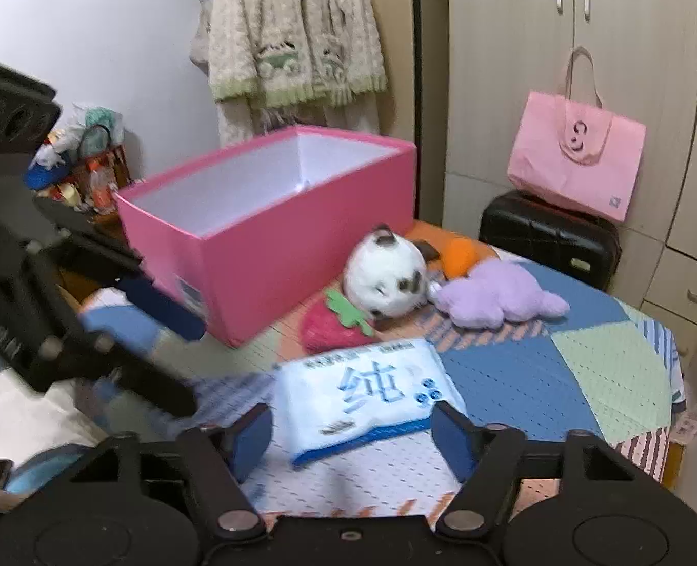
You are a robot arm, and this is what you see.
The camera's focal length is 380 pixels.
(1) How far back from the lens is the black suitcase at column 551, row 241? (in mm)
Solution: about 803 mm
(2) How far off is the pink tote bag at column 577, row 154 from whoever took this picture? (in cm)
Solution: about 75.8 cm
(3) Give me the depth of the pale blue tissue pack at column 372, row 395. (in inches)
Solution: about 9.8 in
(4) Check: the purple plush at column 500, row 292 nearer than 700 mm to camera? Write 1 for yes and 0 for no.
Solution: 1
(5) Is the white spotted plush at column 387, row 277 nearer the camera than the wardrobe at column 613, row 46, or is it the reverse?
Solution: the white spotted plush
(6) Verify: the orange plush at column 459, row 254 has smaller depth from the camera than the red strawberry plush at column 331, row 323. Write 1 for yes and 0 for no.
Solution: 0
